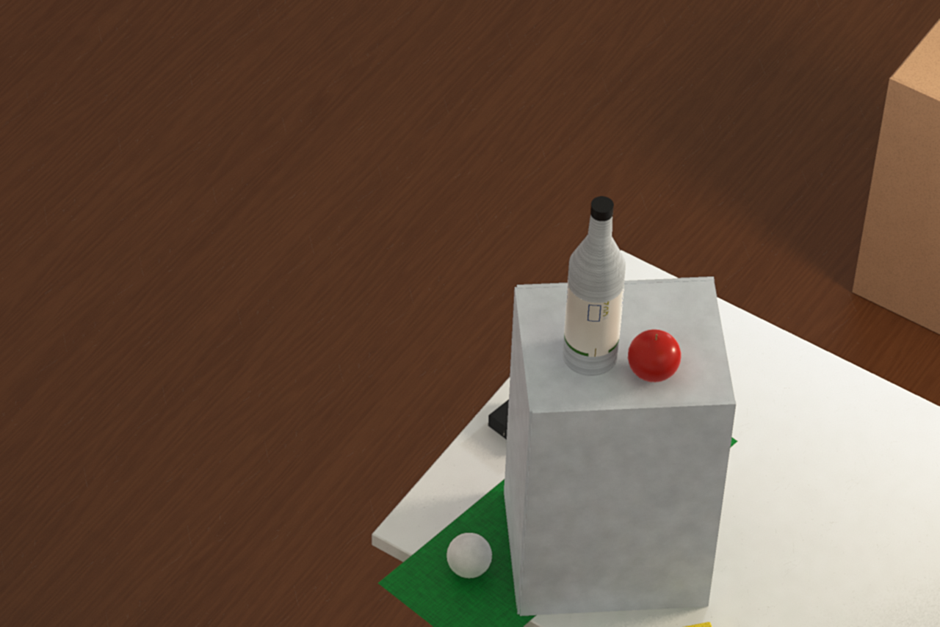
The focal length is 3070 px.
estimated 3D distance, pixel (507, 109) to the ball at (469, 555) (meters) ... 2.10
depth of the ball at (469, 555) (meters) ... 4.52
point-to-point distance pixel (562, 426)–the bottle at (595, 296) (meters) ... 0.21
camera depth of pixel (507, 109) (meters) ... 6.46
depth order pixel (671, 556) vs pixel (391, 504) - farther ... pixel (391, 504)
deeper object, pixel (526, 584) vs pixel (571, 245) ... pixel (571, 245)
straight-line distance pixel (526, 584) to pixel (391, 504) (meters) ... 1.31
